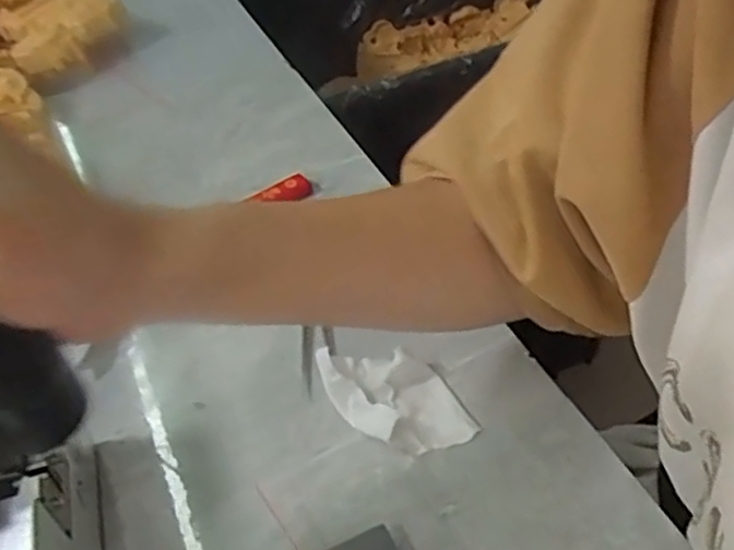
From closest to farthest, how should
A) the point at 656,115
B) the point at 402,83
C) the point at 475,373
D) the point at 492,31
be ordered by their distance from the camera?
the point at 656,115 < the point at 475,373 < the point at 402,83 < the point at 492,31

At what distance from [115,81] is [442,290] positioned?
419 mm

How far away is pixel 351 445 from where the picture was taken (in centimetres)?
36.9

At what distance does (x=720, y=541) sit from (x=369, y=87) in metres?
0.565

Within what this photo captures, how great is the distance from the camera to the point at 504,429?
36.8 centimetres

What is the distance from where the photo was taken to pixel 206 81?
2.040 feet

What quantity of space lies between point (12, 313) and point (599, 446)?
0.271 meters

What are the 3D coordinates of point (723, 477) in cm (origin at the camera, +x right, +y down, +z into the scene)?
(11.4, 6.5, 23.8)

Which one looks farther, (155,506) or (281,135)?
(281,135)

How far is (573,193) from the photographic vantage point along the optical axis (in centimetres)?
27.5

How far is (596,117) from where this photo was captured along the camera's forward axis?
26.0cm

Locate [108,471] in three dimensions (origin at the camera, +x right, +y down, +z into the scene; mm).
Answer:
(-127, 97, 367)

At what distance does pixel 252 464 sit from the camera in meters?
0.364

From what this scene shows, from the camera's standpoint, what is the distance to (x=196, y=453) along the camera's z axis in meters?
0.369

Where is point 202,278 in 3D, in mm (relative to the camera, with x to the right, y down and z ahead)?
(-53, 1, 238)

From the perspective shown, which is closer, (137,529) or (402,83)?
(137,529)

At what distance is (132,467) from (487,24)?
94.1 cm

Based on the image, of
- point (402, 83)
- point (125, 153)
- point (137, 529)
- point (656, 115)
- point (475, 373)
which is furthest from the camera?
point (402, 83)

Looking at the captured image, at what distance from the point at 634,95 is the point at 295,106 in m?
0.374

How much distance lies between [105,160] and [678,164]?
38.0 cm

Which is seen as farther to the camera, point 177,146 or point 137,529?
point 177,146

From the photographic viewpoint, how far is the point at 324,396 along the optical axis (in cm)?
38.9

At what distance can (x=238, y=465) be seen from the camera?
14.36 inches
